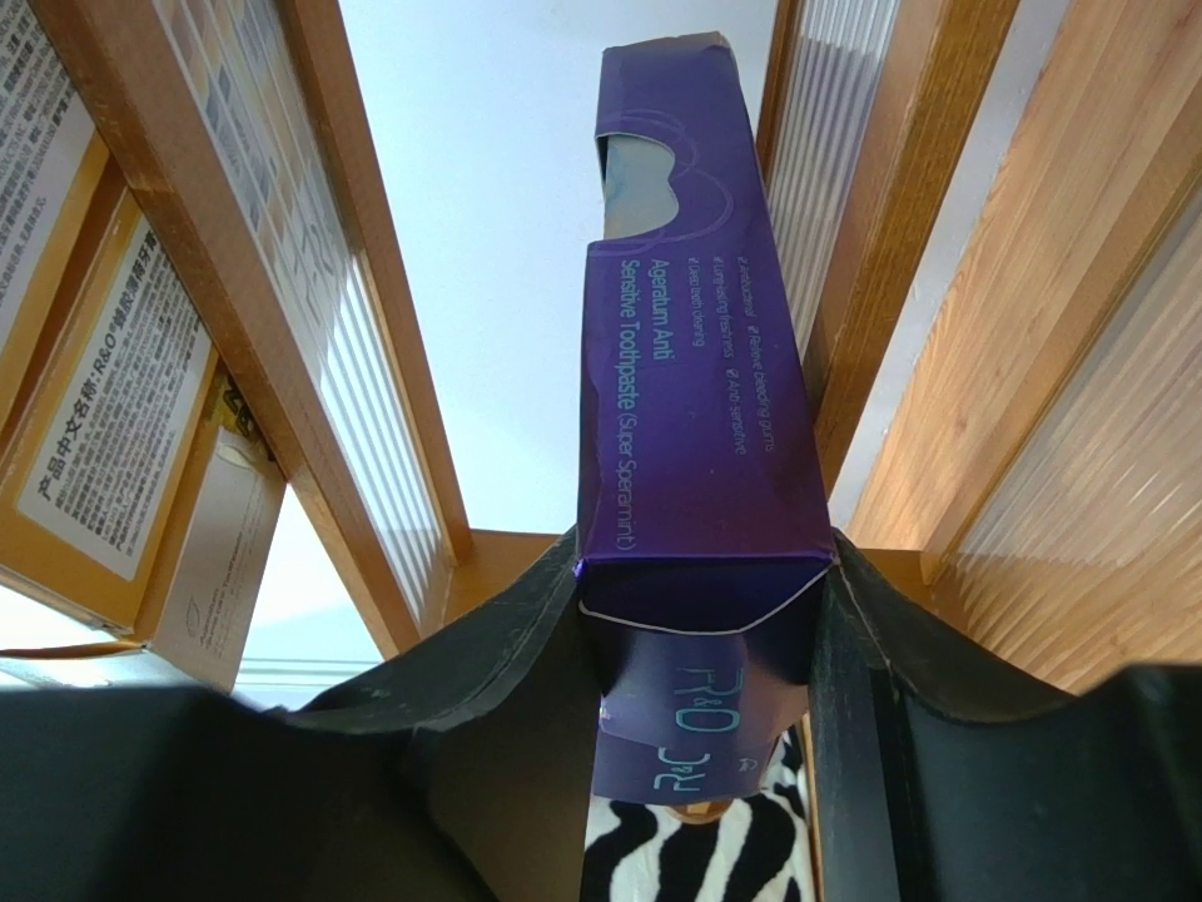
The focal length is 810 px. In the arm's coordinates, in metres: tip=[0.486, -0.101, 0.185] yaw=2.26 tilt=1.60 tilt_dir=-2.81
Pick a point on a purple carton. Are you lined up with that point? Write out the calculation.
Purple carton: pixel (705, 521)
Spot straight below the gripper: (700, 541)
Error right in the picture ≈ 0.023 m
Error up in the picture ≈ -0.027 m (as if seen from straight overhead; perspective puts the point's pixel above the landing spot)
Picture right, in the arm's axes = (cos(yaw), sin(yaw)) = (cos(2.26), sin(2.26)) = (-0.636, 0.772)
Picture up, in the arm's axes = (-sin(yaw), cos(yaw)) = (-0.772, -0.636)
Move = error right · picture right + error up · picture up = 0.023 · (-0.636, 0.772) + (-0.027) · (-0.772, -0.636) = (0.006, 0.035) m
Target = tip + move = (0.486, -0.101) + (0.006, 0.035) = (0.492, -0.066) m
Length of the move = √(0.006² + 0.035²) = 0.036 m
Lined up (within 0.02 m)? 0.036 ≥ 0.02, so no
